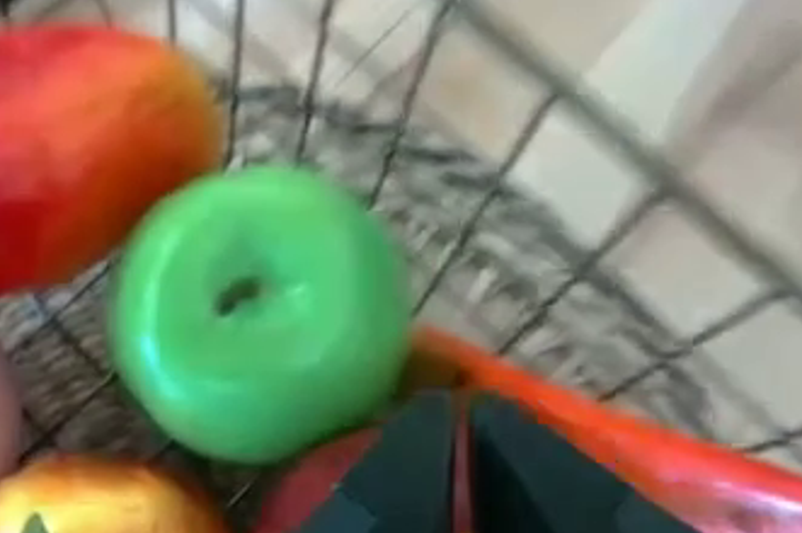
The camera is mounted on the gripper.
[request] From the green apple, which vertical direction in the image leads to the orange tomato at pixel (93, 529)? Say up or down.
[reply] down
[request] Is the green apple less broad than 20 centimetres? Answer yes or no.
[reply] yes
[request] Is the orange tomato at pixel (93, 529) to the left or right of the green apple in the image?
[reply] left
